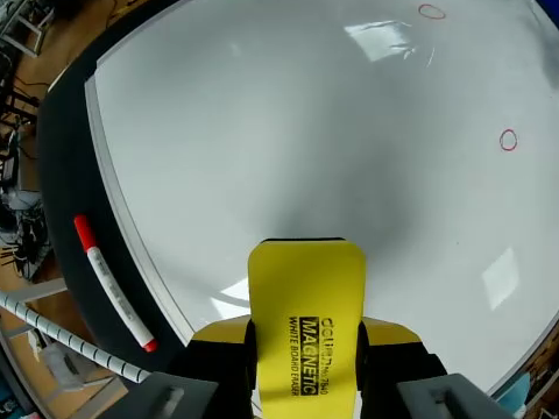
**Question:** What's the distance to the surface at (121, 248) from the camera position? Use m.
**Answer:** 0.184 m or so.

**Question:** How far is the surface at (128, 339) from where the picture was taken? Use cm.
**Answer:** Roughly 18.4 cm.

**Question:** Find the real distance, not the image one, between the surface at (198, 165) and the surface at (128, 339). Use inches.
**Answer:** They're about 7.2 in apart.

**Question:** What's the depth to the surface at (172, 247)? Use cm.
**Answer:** About 17.7 cm.

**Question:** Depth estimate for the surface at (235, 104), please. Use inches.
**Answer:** Approximately 7.0 in.

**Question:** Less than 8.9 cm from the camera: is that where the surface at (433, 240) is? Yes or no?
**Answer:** no

